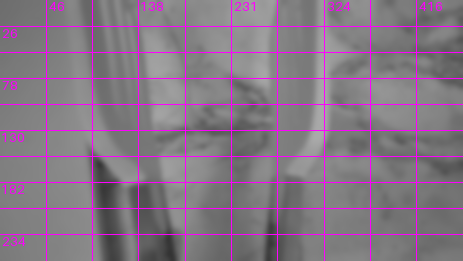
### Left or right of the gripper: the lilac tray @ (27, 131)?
Left.

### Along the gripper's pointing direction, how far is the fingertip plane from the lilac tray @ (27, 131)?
4.9 cm.

